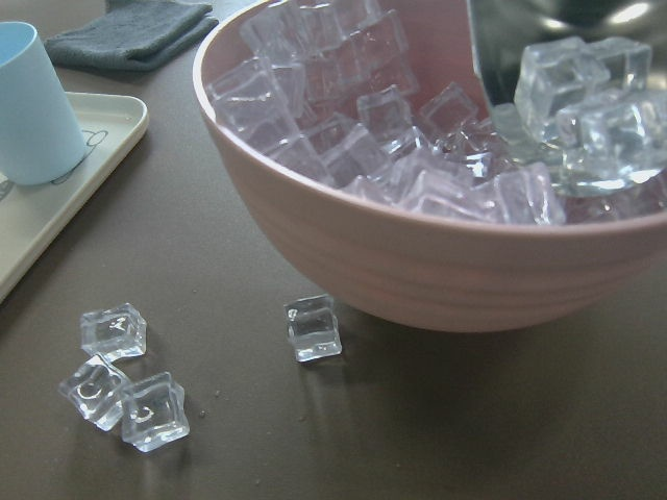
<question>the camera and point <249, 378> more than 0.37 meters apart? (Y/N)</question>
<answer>N</answer>
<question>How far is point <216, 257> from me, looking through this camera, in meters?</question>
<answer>The distance from the camera to point <216, 257> is 0.268 meters.</answer>
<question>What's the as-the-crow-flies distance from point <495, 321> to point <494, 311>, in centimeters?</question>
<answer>The 3D distance between point <495, 321> and point <494, 311> comes to 0.8 centimeters.</answer>
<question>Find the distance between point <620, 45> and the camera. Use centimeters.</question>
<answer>In camera coordinates, point <620, 45> has a depth of 17.1 centimeters.</answer>
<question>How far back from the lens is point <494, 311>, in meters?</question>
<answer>The range from the camera to point <494, 311> is 0.143 meters.</answer>
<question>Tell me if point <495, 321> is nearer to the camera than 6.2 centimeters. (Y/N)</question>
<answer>N</answer>
